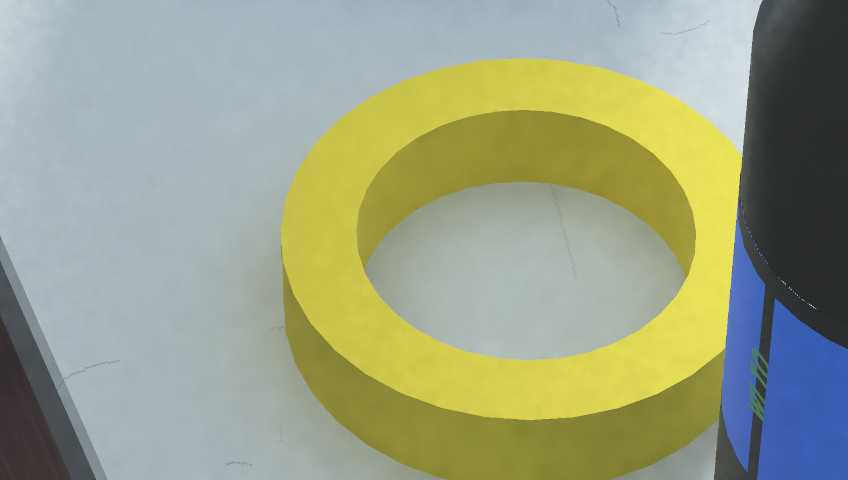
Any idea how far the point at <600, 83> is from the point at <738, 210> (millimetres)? 196 mm
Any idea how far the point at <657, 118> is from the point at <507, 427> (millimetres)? 97 mm
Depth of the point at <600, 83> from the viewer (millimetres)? 904 mm
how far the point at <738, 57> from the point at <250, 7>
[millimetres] 120 mm
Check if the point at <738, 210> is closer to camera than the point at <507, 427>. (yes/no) yes
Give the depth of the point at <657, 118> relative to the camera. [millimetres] 897 mm
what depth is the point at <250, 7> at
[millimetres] 956 mm
